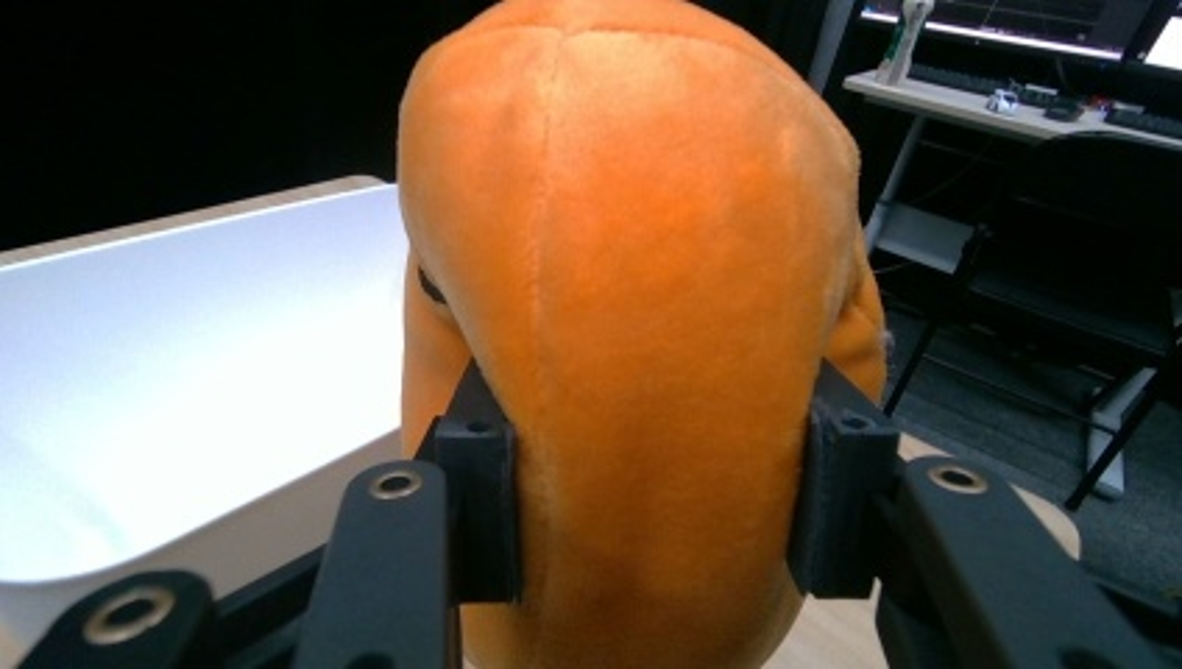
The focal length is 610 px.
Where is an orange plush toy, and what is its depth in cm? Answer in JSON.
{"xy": [642, 310], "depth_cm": 6.9}
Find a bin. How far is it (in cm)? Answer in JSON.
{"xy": [171, 405], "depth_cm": 31.9}
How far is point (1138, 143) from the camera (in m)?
1.052
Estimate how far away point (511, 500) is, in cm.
7.3
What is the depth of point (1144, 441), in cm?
156.1
